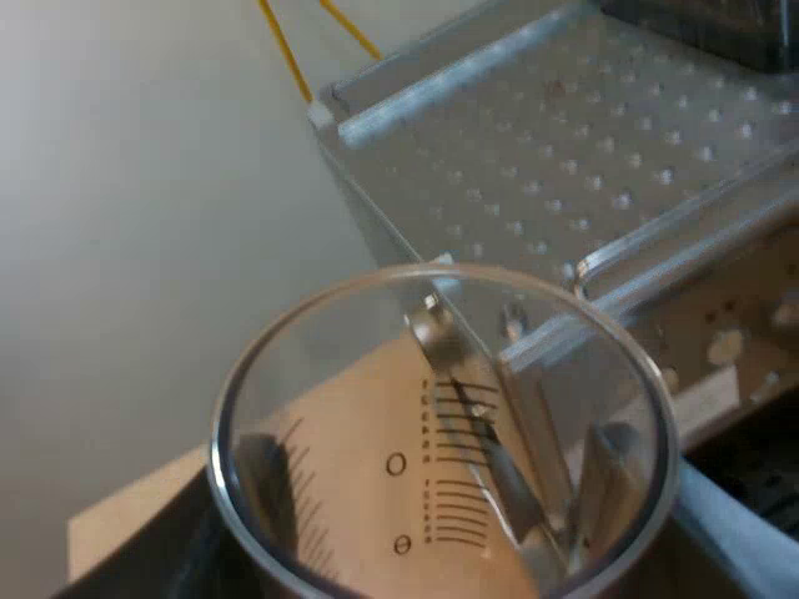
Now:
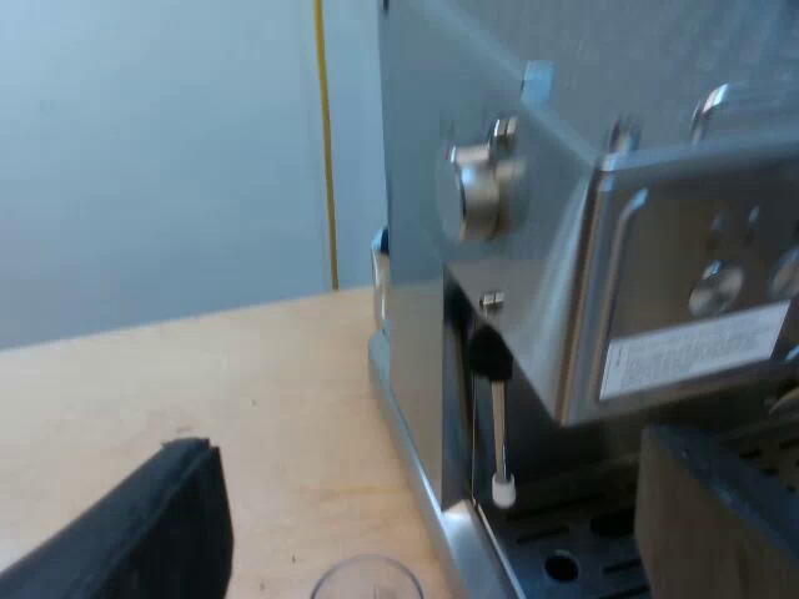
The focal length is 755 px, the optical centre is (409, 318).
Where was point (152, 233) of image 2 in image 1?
[229, 314]
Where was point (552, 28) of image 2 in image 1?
[450, 180]
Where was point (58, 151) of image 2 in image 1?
[123, 278]
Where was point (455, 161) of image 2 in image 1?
[408, 324]
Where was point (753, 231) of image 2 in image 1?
[665, 342]
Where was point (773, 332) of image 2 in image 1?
[730, 393]
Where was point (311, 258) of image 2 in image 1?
hidden
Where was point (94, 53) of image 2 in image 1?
[119, 185]
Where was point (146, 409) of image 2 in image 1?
hidden
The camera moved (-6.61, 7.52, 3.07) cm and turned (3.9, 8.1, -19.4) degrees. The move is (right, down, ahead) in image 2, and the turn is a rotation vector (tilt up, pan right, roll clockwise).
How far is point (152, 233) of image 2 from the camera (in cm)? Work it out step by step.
Same point in image 1: (229, 314)
Lens distortion: small
Without the rotation = (229, 314) rotated by (-3.9, -8.1, 19.4) degrees = (117, 285)
Disparity in y = 285 - 233 = 52 px
Pixels from centre = 285 - 318 = -33 px
Depth = (focal length * move down - pixels from centre * move ahead) / disparity = (755 * 7.52 - (-33) * 3.07) / 52 = (5677.6 - (-101.31)) / 52 = 5778.91 / 52 = 111.1 cm
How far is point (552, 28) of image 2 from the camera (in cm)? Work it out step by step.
Same point in image 1: (450, 180)
Lens distortion: small
Without the rotation = (450, 180) rotated by (-3.9, -8.1, 19.4) degrees = (380, 235)
Disparity in y = 235 - 28 = 207 px
Pixels from centre = 235 - 318 = -83 px
Depth = (focal length * move down - pixels from centre * move ahead) / disparity = (755 * 7.52 - (-83) * 3.07) / 207 = (5677.6 - (-254.81)) / 207 = 5932.41 / 207 = 28.7 cm
